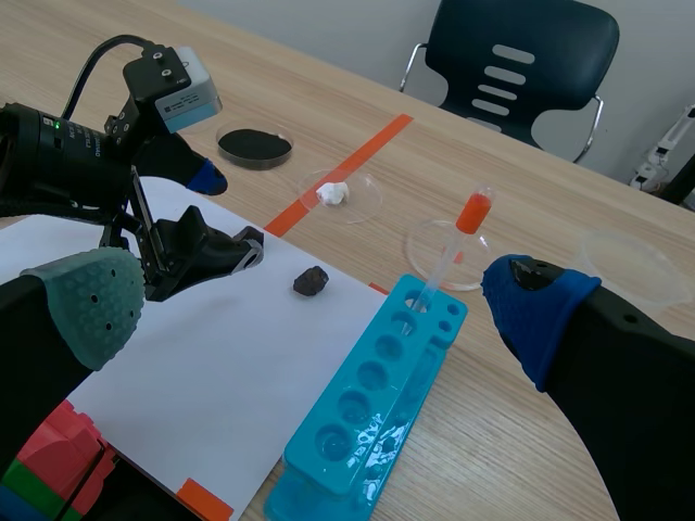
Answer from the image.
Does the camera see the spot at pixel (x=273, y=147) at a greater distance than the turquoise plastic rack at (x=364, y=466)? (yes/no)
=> Yes
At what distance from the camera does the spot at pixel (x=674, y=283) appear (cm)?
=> Around 46.0 centimetres
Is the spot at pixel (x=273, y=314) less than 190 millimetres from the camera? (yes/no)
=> No
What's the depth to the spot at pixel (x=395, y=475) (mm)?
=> Around 276 millimetres
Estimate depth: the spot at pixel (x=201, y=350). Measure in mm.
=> Around 311 millimetres
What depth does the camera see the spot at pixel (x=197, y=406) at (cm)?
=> Around 28.3 centimetres
